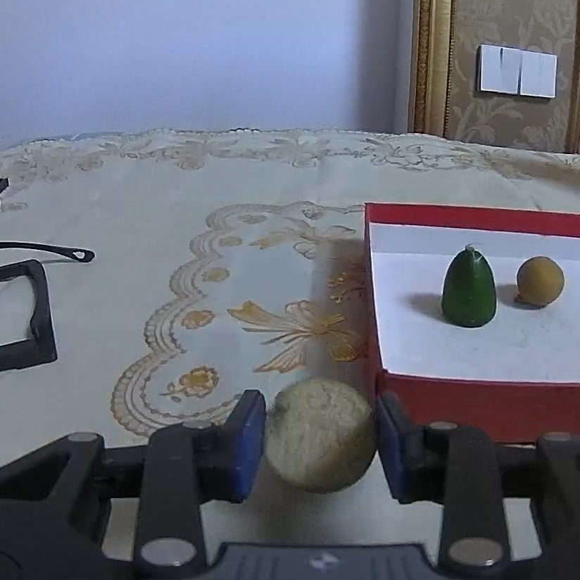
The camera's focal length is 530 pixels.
Could you tell me the width of the dark green fruit located at (469, 303) (millimetres)?
=> ~28 mm
depth from camera for the dark green fruit located at (469, 303)
Measure in millimetres.
=> ~267 mm
Could you tell me how long the dark green fruit located at (469, 303) is in the real world (millimetres)?
=> ~43 mm
